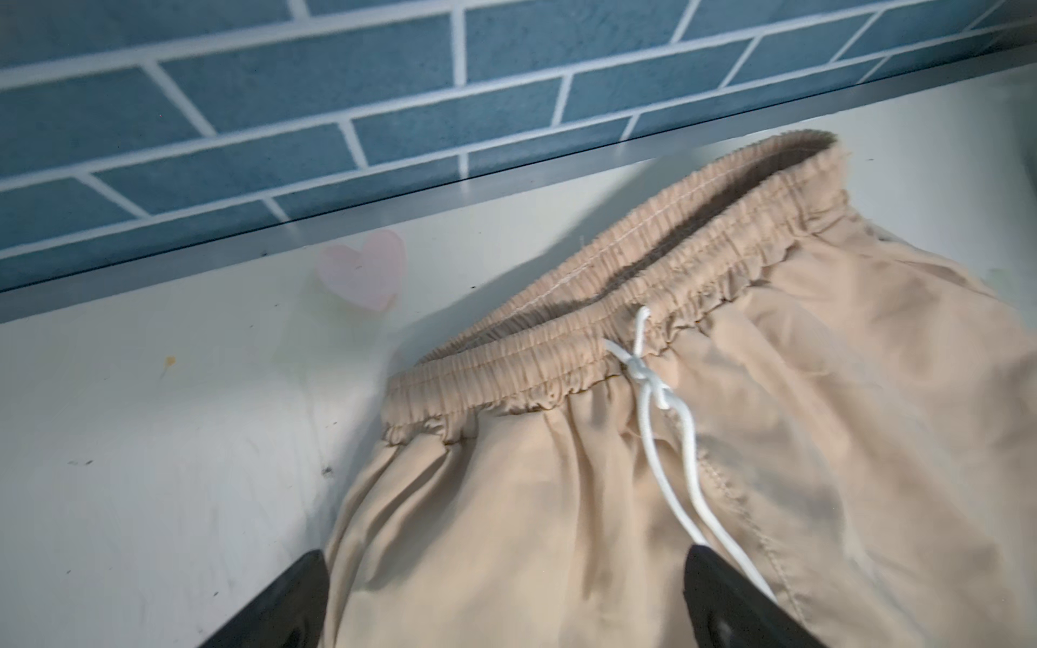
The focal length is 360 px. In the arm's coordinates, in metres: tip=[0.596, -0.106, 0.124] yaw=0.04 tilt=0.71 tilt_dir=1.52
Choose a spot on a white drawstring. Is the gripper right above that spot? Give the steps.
White drawstring: pixel (653, 387)
Where the gripper would land: (486, 505)
Offset right in the image ≈ 0.087 m
Offset up in the image ≈ 0.055 m
Image right, in the arm's axes = (cos(yaw), sin(yaw)) = (cos(0.04), sin(0.04)) = (0.999, 0.040)
Image up, in the arm's axes = (-sin(yaw), cos(yaw)) = (-0.040, 0.999)
Move = offset right × image right + offset up × image up = 0.087 × (0.999, 0.040) + 0.055 × (-0.040, 0.999) = (0.085, 0.058) m
Goal = tip + move = (0.596, -0.106) + (0.085, 0.058) = (0.681, -0.048) m
Distance to move = √(0.085² + 0.058²) = 0.103 m
Lined up (within 0.02 m)? 0.103 ≥ 0.02, so no
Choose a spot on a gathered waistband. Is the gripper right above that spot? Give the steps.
Gathered waistband: pixel (675, 260)
Where the gripper would land: (486, 505)
Offset right in the image ≈ 0.114 m
Offset up in the image ≈ 0.131 m
Image right, in the arm's axes = (cos(yaw), sin(yaw)) = (cos(0.04), sin(0.04)) = (0.999, 0.040)
Image up, in the arm's axes = (-sin(yaw), cos(yaw)) = (-0.040, 0.999)
Move = offset right × image right + offset up × image up = 0.114 × (0.999, 0.040) + 0.131 × (-0.040, 0.999) = (0.109, 0.135) m
Goal = tip + move = (0.596, -0.106) + (0.109, 0.135) = (0.705, 0.029) m
Distance to move = √(0.109² + 0.135²) = 0.174 m
Lined up (within 0.02 m)? 0.174 ≥ 0.02, so no
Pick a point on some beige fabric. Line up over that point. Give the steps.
Beige fabric: pixel (848, 363)
Where the gripper would land: (486, 505)
Offset right in the image ≈ 0.233 m
Offset up in the image ≈ 0.076 m
Image right, in the arm's axes = (cos(yaw), sin(yaw)) = (cos(0.04), sin(0.04)) = (0.999, 0.040)
Image up, in the arm's axes = (-sin(yaw), cos(yaw)) = (-0.040, 0.999)
Move = offset right × image right + offset up × image up = 0.233 × (0.999, 0.040) + 0.076 × (-0.040, 0.999) = (0.230, 0.085) m
Goal = tip + move = (0.596, -0.106) + (0.230, 0.085) = (0.826, -0.021) m
Distance to move = √(0.230² + 0.085²) = 0.245 m
Lined up already (within 0.02 m)? 0.245 ≥ 0.02, so no
